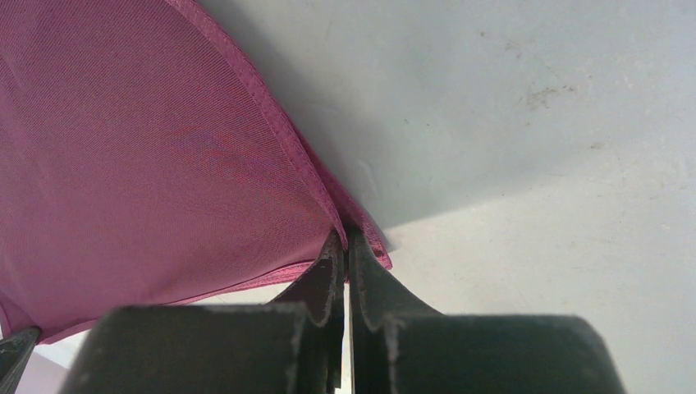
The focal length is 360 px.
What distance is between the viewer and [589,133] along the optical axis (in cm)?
9.3

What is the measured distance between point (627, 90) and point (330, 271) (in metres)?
0.087

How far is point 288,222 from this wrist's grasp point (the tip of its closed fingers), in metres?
0.026

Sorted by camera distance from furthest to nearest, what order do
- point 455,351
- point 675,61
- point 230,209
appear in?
1. point 230,209
2. point 675,61
3. point 455,351

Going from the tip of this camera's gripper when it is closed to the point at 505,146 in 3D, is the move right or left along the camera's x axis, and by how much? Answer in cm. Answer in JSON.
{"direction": "right", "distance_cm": 4.6}

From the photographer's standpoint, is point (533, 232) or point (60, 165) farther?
point (60, 165)

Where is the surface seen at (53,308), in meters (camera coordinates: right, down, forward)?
(-0.294, 0.110, 0.346)

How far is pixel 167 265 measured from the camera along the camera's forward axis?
0.709 feet

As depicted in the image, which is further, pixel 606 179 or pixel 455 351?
pixel 606 179

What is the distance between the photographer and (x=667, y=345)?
0.140 meters

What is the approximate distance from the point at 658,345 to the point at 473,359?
0.542ft

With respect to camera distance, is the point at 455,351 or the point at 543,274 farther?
the point at 543,274

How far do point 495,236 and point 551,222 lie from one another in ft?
0.062

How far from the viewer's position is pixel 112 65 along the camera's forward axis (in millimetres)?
124

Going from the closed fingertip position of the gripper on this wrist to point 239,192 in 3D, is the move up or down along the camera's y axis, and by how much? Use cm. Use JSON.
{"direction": "up", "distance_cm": 1.9}

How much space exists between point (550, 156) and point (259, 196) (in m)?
0.105

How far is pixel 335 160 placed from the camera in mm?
124

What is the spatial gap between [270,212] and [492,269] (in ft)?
0.306

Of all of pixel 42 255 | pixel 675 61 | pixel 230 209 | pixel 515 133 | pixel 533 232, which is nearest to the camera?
pixel 675 61

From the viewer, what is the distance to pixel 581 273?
0.127 metres

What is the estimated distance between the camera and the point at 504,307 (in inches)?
6.03

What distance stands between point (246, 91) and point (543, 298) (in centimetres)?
13.7

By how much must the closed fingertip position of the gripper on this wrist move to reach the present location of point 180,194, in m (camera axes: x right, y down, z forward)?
(-0.077, -0.018, 0.013)

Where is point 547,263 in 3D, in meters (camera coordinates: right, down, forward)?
(0.072, 0.024, 0.129)

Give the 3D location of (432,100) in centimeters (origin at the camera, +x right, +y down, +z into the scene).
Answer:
(2.3, -2.7, 9.9)

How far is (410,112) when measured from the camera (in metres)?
0.104

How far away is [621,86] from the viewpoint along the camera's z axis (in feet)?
0.273
